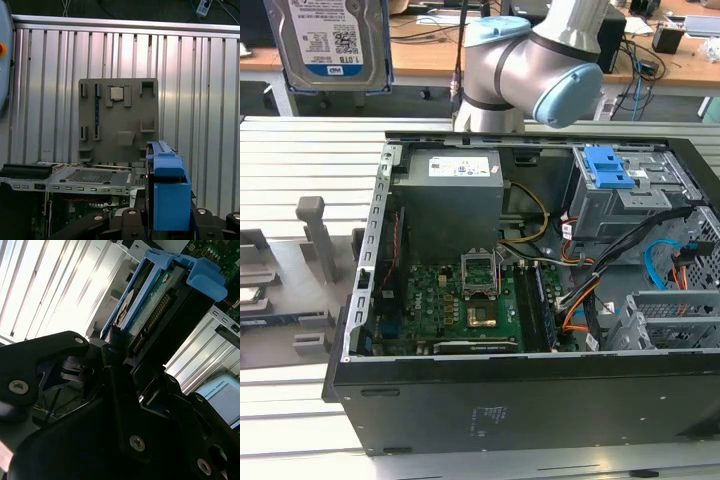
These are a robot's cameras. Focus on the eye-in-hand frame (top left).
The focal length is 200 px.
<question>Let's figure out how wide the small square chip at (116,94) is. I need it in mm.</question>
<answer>32mm</answer>
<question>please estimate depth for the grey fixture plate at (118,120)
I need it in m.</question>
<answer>0.516m</answer>
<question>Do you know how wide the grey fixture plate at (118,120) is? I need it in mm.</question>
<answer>209mm</answer>
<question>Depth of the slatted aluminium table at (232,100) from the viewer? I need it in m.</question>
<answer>0.533m</answer>
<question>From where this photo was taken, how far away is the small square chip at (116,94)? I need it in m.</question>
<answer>0.508m</answer>
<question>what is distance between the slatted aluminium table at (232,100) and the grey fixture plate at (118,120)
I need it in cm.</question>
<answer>30.8cm</answer>
